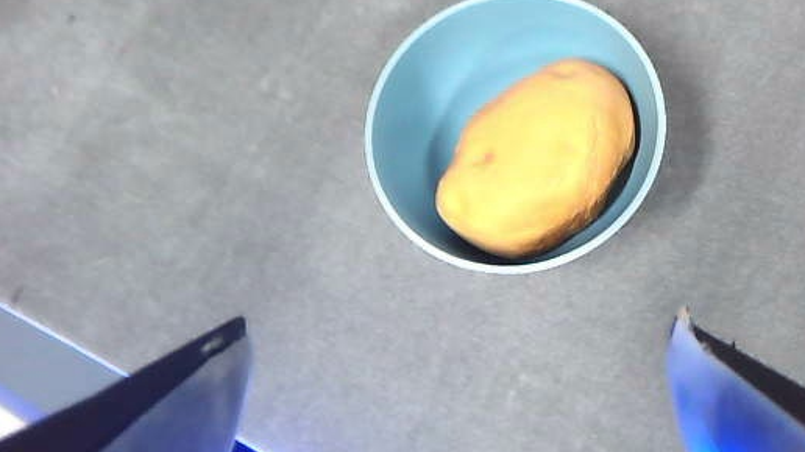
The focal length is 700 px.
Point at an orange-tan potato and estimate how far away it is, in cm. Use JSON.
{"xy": [540, 159], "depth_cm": 27.5}
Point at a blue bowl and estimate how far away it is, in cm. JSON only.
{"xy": [404, 108], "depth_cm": 31.2}
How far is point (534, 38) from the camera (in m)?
0.319
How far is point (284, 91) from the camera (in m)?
0.370
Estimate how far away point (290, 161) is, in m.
0.359
